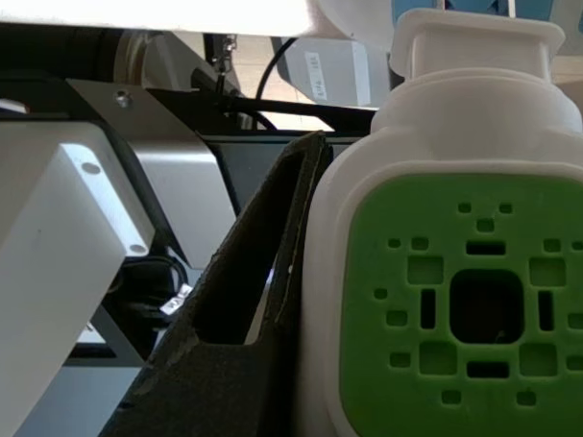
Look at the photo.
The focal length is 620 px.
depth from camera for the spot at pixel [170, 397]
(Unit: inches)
About 3.3 in
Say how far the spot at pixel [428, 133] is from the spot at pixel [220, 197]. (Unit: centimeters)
About 35.2 cm
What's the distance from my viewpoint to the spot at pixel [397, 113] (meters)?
About 0.098 m
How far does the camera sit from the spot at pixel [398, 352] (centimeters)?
About 8.1 cm
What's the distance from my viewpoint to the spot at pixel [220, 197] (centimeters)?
About 44.0 cm
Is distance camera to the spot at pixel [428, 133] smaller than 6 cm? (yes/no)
No
